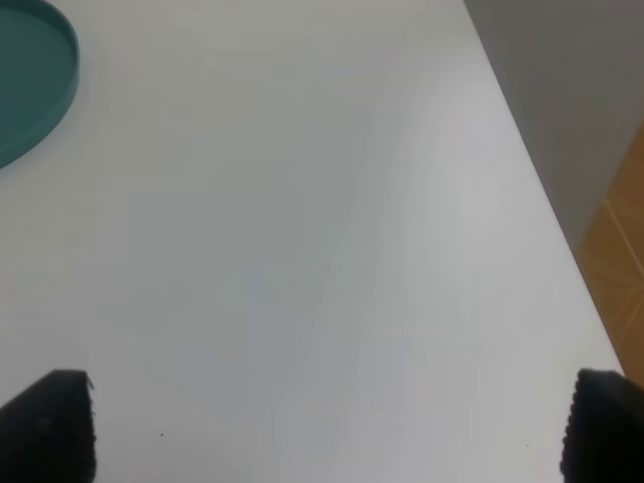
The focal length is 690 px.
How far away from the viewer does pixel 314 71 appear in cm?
57.9

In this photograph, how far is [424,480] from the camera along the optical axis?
1.186 ft

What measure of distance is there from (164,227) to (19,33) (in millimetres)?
265

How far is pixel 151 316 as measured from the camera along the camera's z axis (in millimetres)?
423

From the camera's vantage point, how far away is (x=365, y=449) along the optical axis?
1.220 feet

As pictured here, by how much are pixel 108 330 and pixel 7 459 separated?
0.342 m

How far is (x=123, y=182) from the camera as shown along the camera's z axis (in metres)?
0.494

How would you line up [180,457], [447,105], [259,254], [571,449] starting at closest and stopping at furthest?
[571,449]
[180,457]
[259,254]
[447,105]

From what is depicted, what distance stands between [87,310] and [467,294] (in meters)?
0.235

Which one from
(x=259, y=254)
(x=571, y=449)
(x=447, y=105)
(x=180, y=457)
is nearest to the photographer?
(x=571, y=449)

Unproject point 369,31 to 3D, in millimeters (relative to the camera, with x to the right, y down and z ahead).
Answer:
(42, -185, 616)

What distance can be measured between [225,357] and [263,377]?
0.027 metres

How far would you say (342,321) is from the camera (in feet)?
1.385

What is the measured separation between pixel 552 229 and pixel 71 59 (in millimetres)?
404

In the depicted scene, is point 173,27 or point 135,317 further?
point 173,27

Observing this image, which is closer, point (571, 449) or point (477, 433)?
point (571, 449)

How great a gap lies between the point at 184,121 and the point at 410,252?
0.682ft

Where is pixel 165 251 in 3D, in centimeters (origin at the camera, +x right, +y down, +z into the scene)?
(-10.2, 0.6, 45.5)

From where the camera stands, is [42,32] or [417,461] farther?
[42,32]

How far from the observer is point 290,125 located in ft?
1.756

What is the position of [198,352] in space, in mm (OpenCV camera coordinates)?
(-72, 65, 407)

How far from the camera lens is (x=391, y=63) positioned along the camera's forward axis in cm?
58.8

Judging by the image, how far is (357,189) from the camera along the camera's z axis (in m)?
0.494
